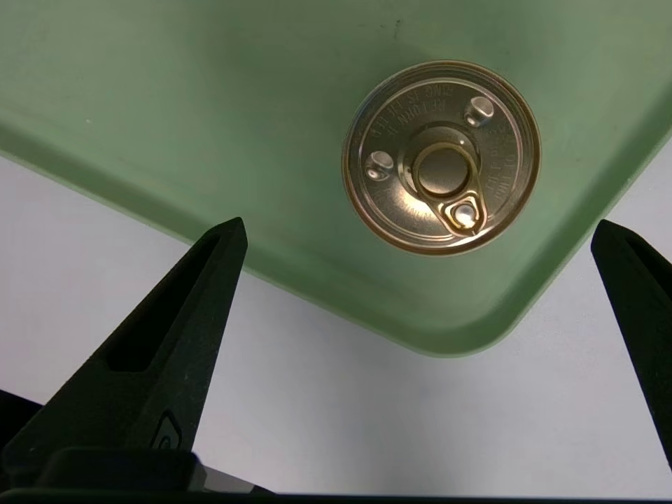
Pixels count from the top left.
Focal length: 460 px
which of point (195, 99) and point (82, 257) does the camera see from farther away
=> Point (82, 257).
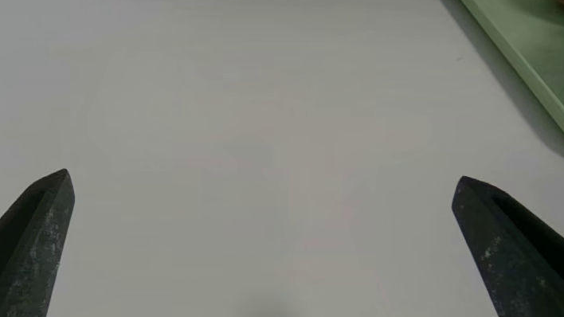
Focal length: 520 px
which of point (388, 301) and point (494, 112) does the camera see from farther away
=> Point (494, 112).
